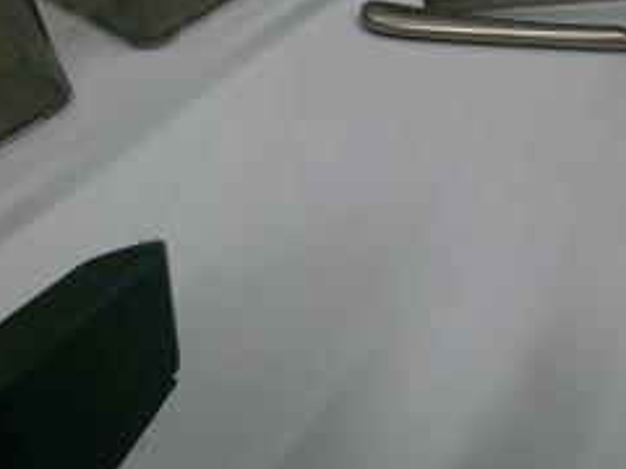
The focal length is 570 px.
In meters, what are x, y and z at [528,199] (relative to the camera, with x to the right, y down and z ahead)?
(0.070, -0.011, 0.175)

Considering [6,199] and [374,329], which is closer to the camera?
[374,329]

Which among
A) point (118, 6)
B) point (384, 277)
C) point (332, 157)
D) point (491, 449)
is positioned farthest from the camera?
point (118, 6)

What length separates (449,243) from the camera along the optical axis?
16.6cm

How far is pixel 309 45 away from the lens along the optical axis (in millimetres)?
223

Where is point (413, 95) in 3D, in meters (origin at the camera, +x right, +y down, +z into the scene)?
(0.037, -0.052, 0.206)

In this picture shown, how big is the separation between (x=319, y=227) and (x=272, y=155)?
1.32 inches

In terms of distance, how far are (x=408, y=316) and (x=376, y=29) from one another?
0.127 meters

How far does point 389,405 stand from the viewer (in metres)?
0.138

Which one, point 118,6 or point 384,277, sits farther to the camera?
point 118,6

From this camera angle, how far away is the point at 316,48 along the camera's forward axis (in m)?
0.223

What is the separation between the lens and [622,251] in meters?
0.162

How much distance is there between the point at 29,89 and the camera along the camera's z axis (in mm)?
190

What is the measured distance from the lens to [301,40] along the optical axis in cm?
22.6

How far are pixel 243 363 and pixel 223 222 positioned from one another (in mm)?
45

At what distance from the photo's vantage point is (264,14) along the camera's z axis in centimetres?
23.6

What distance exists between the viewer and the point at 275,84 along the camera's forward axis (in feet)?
0.687

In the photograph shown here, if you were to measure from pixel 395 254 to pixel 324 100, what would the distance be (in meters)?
0.070

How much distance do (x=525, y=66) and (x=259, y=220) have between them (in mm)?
125

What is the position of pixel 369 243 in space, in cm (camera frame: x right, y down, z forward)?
(1.7, 0.3, 16.7)

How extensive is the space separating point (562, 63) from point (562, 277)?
0.105 meters

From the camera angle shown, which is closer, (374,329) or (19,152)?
(374,329)

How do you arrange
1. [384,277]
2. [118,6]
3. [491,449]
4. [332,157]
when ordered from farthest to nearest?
1. [118,6]
2. [332,157]
3. [384,277]
4. [491,449]
